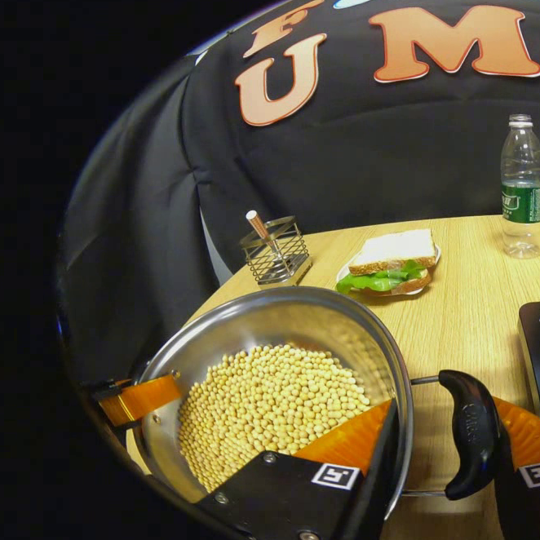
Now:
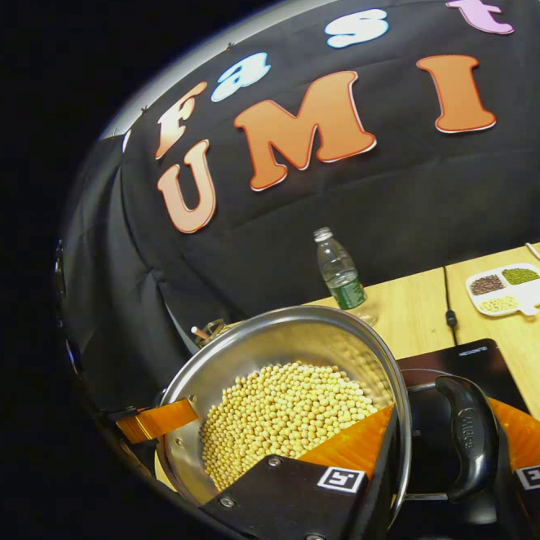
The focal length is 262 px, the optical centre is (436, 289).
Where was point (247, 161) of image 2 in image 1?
[377, 54]
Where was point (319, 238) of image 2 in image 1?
[515, 123]
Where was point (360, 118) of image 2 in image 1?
[528, 48]
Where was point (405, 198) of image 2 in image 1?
out of view
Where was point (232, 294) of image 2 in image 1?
[294, 205]
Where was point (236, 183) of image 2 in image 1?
[351, 74]
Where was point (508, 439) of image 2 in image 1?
on the gripper
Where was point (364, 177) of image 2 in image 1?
[521, 100]
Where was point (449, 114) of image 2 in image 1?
out of view
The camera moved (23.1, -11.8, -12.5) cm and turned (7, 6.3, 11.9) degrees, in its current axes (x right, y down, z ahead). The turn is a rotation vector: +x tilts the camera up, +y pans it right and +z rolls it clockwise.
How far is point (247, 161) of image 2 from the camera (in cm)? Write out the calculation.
Match in image 1: (377, 54)
Lens distortion: too large to triangulate
Estimated depth ≈ 49.3 cm
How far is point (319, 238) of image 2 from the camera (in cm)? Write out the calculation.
Match in image 1: (515, 123)
Lens distortion: too large to triangulate
Estimated depth ≈ 42.7 cm
